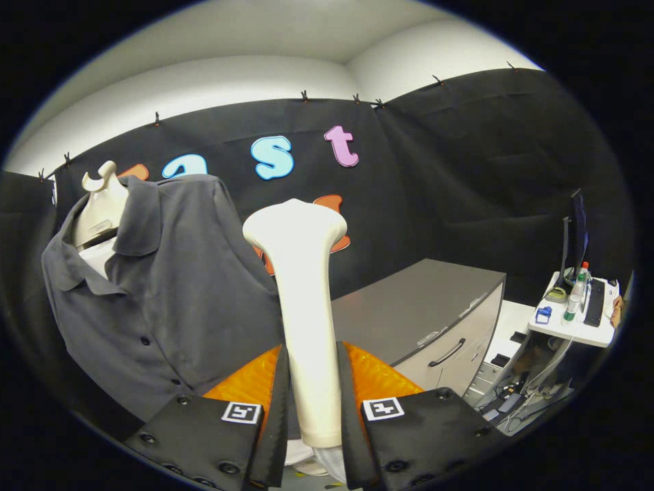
The distance between the lens and the cream-white garment steamer at pixel <304, 300> is 0.127 m.
Looking through the camera, the grey cabinet at pixel <429, 314> is about 0.424 m away.
The dark grey button-up polo shirt at pixel <170, 293> has a depth from the camera of 0.252 m.
The Euclidean distance from the grey cabinet at pixel <429, 314> to the cream-white garment steamer at pixel <304, 300> measures 0.401 m.
In this image, the depth of the spot at <242, 344> is roughly 0.289 m.
Taking the spot at <144, 236> as the reference, the spot at <360, 167> is farther away by 1.052 m.
